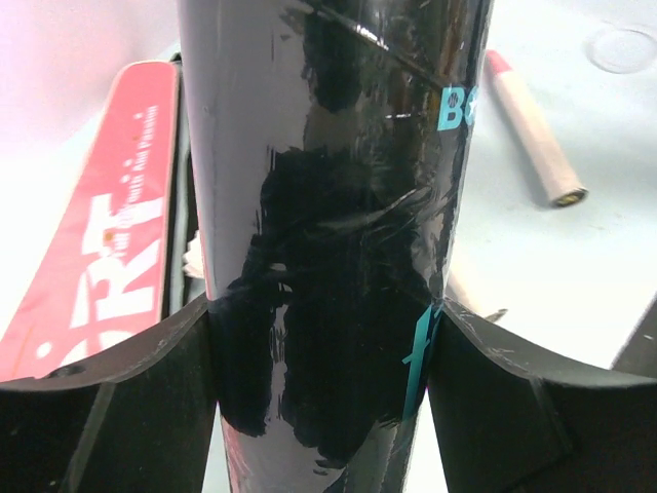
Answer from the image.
So how far away from us is point (x=592, y=260) in this picture? (in centimeters) Return JSON.
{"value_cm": 34.4}

How far away does the point at pixel (x=534, y=134) sit from the point where this was shot? (in centimeters) Return JSON.
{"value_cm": 38.6}

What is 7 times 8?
56

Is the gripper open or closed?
Closed around an object

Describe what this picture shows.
A dark gripper holds a shiny black cylindrical object above a pale surface, with a red package and crayon-like sticks behind it.

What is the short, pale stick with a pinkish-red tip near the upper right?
It looks like a crayon or a thick colouring pencil.

